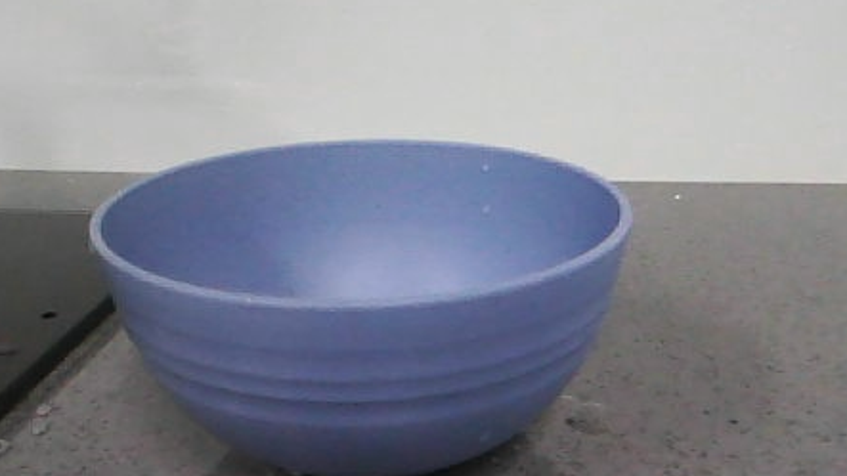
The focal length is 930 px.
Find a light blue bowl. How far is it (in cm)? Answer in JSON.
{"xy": [366, 310], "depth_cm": 19.8}
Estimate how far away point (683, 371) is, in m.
0.333
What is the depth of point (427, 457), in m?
0.234
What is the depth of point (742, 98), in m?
0.536
